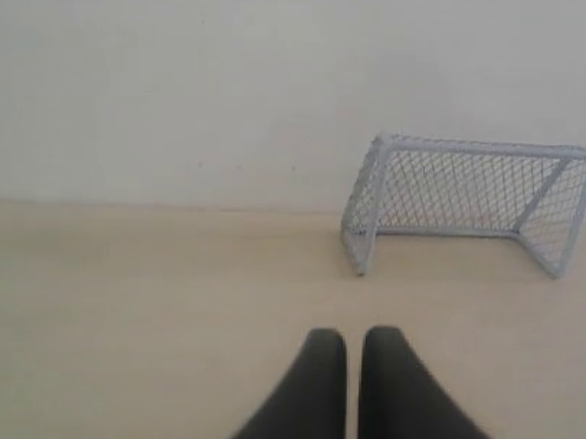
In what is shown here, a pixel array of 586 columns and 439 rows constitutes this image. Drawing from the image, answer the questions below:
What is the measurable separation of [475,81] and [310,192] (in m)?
0.193

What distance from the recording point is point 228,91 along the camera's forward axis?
64.4 cm

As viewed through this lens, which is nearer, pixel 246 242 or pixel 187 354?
pixel 187 354

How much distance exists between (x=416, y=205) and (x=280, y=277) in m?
0.180

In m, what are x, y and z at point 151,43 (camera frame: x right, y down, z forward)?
(-0.118, -0.149, 0.616)

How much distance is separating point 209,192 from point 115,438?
0.321 m

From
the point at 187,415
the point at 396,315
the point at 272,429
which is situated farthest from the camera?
the point at 396,315

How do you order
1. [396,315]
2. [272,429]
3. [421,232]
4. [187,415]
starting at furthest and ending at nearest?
[421,232] → [396,315] → [187,415] → [272,429]

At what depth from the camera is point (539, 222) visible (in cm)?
70.8

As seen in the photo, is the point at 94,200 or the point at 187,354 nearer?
the point at 187,354

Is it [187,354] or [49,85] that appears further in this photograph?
[49,85]

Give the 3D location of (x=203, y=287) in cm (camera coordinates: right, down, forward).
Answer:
(-7.1, 5.4, 57.3)

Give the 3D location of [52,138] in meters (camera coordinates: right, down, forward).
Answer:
(-0.210, -0.071, 0.650)

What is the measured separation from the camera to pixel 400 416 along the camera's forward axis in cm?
8.5

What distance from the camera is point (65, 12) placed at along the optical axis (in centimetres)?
59.9

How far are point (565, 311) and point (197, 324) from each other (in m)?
0.308

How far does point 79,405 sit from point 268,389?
113 mm

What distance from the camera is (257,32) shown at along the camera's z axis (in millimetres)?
620

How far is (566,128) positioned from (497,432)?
1.240 feet

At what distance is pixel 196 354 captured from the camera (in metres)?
0.490

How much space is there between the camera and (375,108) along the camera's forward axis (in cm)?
66.9

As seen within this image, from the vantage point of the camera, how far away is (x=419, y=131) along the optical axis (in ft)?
2.257

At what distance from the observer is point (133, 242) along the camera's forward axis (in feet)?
2.071
